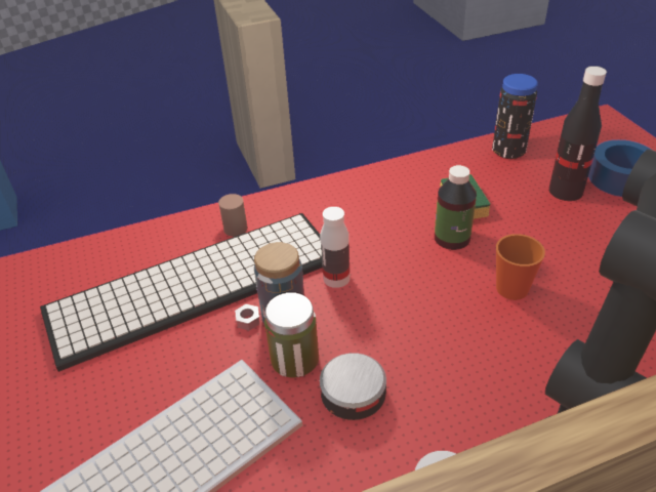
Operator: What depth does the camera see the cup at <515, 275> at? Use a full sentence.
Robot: The depth of the cup at <515, 275> is 0.908m.
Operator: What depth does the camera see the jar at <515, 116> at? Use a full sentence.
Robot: The depth of the jar at <515, 116> is 1.156m.
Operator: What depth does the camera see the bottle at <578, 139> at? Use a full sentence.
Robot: The depth of the bottle at <578, 139> is 1.039m.
